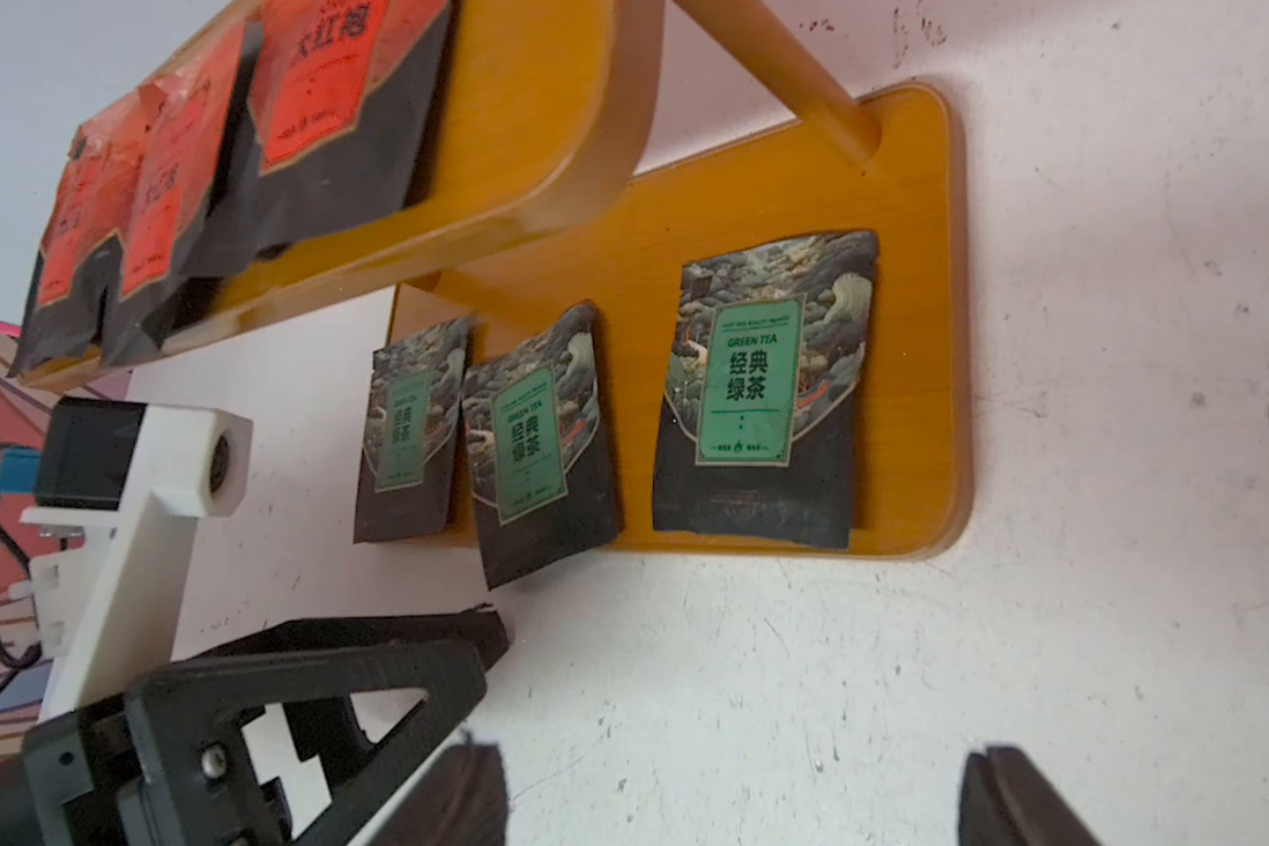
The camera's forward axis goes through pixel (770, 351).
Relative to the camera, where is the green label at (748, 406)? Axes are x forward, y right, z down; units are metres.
(0.243, 0.001, 0.016)
